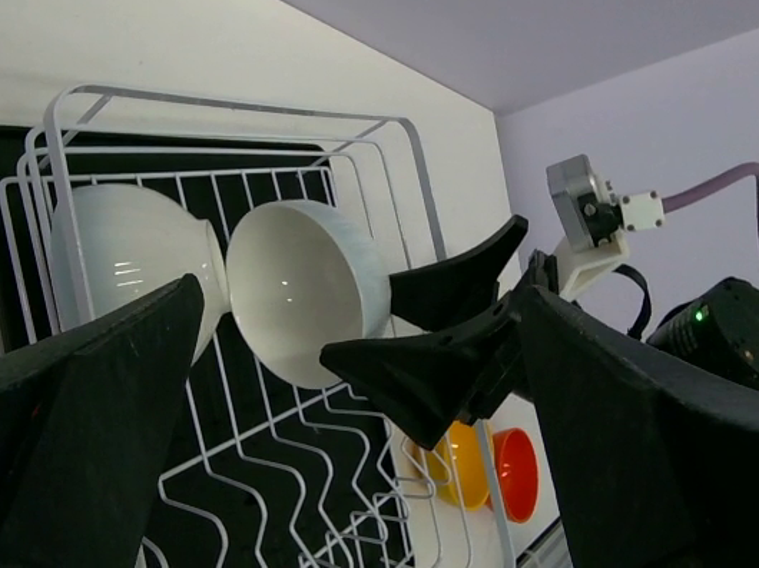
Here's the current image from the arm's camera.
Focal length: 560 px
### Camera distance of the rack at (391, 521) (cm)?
49.8cm

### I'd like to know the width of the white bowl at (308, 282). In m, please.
0.098m

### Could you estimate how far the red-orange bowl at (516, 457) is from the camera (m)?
0.745m

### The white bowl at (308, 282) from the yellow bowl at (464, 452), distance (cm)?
42.6cm

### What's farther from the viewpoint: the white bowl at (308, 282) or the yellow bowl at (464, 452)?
the yellow bowl

